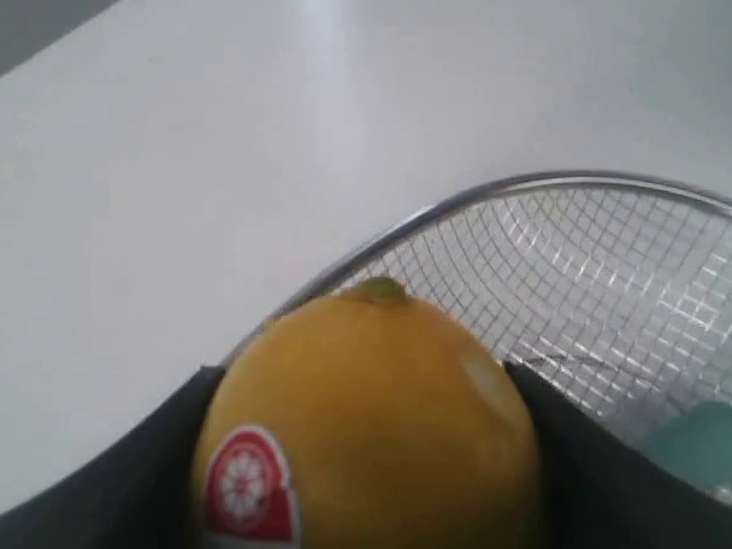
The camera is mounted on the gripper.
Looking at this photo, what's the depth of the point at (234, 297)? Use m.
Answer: About 0.283 m
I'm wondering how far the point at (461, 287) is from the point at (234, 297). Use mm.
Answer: About 113 mm
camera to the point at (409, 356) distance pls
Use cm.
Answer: About 8.7 cm
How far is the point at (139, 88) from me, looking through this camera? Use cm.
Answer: About 37.6 cm
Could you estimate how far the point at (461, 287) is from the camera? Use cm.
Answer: About 23.2 cm
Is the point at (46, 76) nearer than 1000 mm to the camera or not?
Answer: Yes
